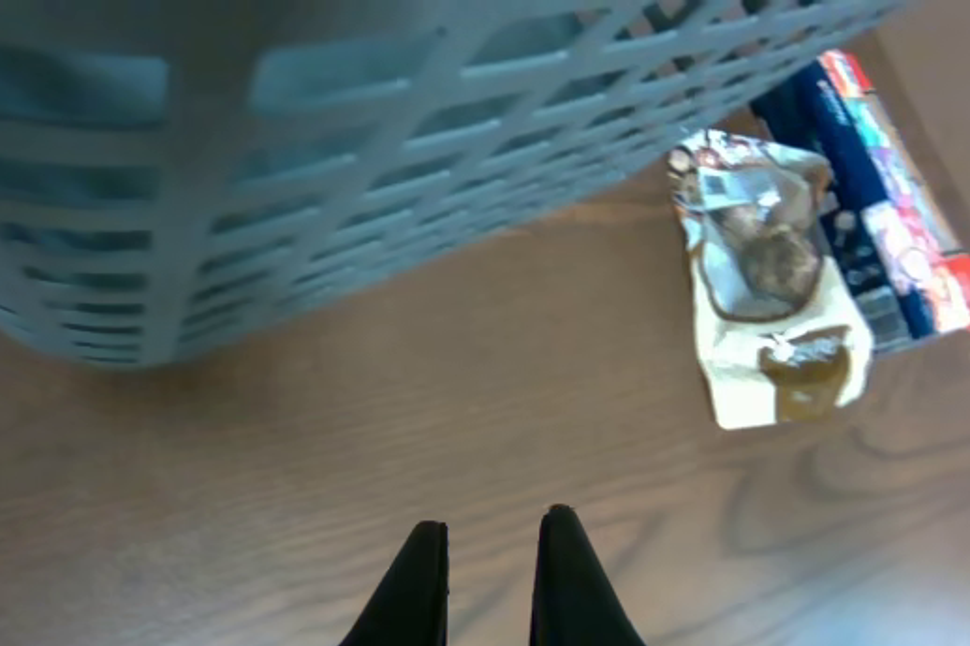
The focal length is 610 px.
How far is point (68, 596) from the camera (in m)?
0.215
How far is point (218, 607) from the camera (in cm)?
23.5
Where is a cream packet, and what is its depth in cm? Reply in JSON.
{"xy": [783, 337], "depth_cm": 41.0}
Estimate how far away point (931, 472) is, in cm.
49.1
